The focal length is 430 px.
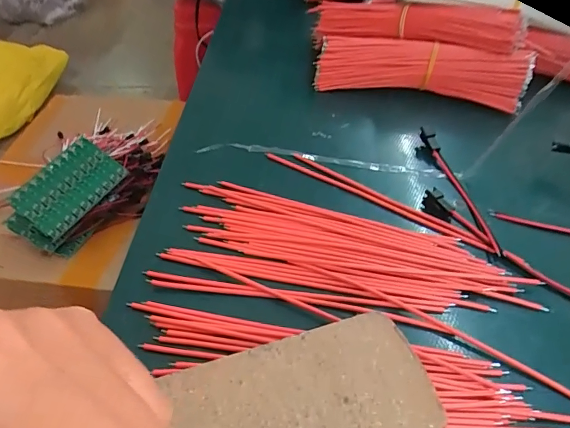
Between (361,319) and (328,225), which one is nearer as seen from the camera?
(361,319)

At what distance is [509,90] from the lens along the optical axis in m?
0.304

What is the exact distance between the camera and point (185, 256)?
22.2cm

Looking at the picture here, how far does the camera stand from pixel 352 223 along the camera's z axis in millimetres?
232

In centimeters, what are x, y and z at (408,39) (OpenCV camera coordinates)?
(9.3, -13.1, 32.5)

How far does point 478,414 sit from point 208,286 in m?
0.125

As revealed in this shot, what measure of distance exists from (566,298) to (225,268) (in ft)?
0.532

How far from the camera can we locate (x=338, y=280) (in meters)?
0.210

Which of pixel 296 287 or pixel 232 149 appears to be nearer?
pixel 296 287

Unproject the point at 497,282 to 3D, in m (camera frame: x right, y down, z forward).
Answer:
(0.102, 0.033, 0.207)

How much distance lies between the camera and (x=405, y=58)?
1.039 feet

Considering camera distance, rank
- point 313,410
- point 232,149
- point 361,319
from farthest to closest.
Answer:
point 232,149
point 361,319
point 313,410

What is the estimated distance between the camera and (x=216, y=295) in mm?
208

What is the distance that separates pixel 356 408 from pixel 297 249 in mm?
91

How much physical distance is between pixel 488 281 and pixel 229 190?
0.146 metres

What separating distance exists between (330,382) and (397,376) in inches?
0.95

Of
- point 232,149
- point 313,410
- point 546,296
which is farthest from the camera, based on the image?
point 232,149

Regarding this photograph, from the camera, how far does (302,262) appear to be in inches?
8.51

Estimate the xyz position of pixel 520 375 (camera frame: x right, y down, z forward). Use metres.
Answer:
(0.097, 0.067, 0.179)

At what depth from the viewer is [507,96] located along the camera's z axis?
12.04 inches

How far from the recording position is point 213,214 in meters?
0.243

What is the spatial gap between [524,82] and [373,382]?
245 millimetres
